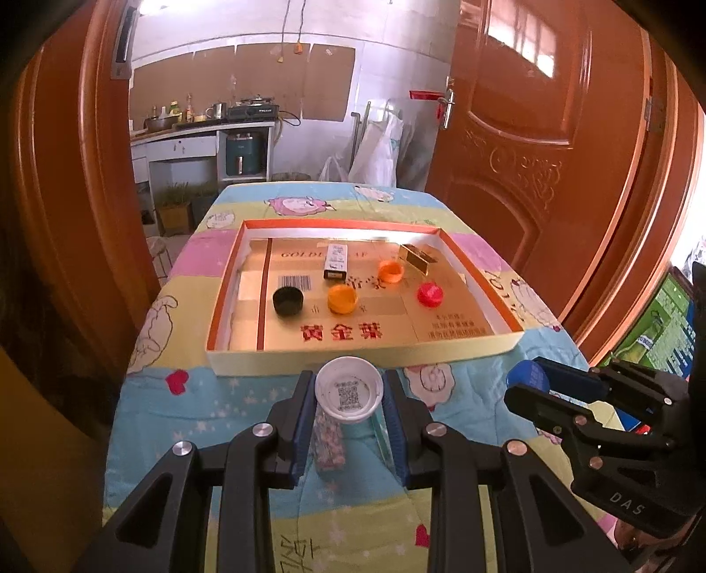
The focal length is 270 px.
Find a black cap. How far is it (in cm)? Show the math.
Pixel: (287, 299)
Endpoints: (272, 301), (303, 301)
Size in pixels = 303 − 272 = 31 px
Physical size ≈ 2.9 cm
Depth = focal length × physical size / size in pixels = 270 × 2.9 / 31 = 25.3 cm
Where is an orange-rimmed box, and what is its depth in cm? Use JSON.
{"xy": [391, 331], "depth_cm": 26.0}
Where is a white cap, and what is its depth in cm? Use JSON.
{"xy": [349, 385], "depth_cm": 11.7}
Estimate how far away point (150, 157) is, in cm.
114.6
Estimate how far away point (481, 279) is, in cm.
31.0
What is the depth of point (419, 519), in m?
0.135
